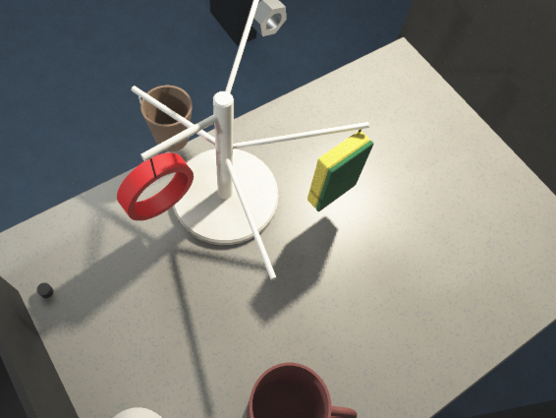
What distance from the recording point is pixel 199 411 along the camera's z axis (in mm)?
642

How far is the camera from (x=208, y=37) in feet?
6.855

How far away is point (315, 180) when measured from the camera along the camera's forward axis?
64.7 cm

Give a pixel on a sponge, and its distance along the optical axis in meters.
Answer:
(339, 170), 0.616 meters

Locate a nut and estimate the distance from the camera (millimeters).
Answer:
(269,16), 618 millimeters

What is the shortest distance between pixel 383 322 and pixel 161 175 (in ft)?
1.152

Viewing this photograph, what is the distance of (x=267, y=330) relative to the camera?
0.691 meters

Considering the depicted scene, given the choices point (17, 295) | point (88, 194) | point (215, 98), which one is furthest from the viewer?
point (88, 194)

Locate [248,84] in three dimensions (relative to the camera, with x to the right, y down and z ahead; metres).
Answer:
(-0.115, -0.479, 2.004)

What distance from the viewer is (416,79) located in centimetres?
89.9

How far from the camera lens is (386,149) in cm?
83.0

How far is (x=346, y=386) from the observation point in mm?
669

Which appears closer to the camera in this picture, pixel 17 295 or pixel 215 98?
pixel 215 98

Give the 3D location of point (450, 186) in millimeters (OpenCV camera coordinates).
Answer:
(265, -35, 810)

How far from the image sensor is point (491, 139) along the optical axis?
856 mm

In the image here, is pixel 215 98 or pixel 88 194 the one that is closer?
pixel 215 98

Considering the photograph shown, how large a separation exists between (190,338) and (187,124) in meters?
0.274

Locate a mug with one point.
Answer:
(292, 403)

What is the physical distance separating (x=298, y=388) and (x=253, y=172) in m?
0.308
